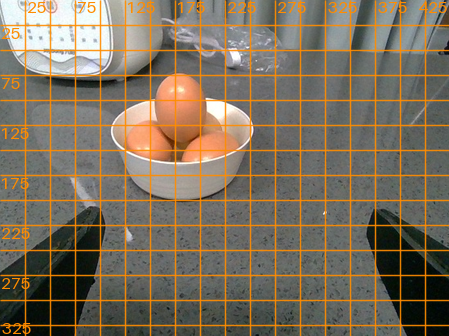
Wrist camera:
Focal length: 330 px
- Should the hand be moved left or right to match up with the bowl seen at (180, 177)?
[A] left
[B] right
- [A]
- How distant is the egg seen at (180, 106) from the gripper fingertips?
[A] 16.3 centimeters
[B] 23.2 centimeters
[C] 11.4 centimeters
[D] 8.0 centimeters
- [A]
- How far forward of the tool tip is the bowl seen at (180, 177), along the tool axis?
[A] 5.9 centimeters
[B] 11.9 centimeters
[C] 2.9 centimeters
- [B]
